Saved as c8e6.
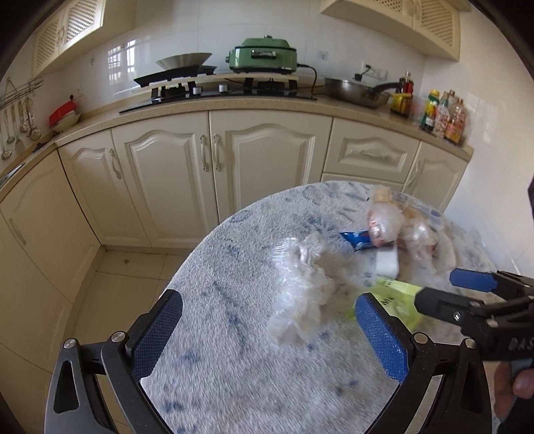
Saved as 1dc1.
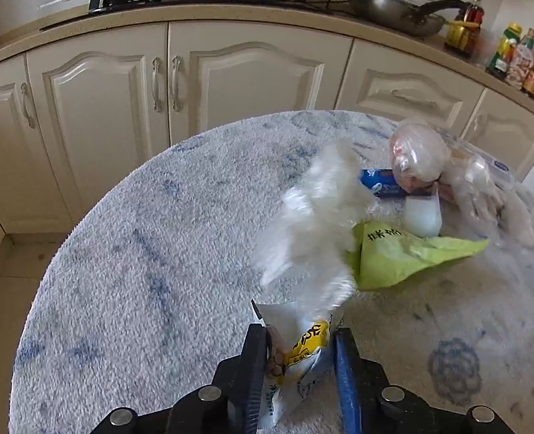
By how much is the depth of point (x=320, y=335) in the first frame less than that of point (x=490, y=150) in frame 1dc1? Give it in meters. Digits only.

0.566

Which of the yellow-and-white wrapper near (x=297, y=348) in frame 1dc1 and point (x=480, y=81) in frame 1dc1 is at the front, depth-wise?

yellow-and-white wrapper near (x=297, y=348) in frame 1dc1

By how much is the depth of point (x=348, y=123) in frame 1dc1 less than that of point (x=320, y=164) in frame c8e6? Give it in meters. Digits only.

0.436

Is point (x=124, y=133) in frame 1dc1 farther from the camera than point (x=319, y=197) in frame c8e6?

Yes

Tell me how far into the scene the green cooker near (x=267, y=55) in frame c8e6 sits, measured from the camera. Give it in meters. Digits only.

0.511

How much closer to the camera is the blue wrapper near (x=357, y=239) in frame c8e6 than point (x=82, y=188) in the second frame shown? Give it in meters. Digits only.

0.515

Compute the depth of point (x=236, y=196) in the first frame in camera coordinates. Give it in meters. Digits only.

0.817

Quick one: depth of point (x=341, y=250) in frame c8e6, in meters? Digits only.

0.235

